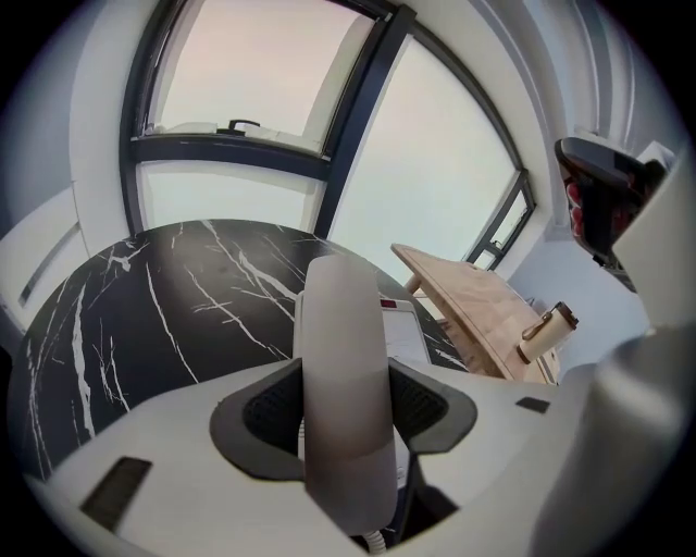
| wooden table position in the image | (480, 317) |
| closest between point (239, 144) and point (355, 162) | Point (239, 144) |
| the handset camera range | 7.8 centimeters |
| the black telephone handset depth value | Not in this picture |
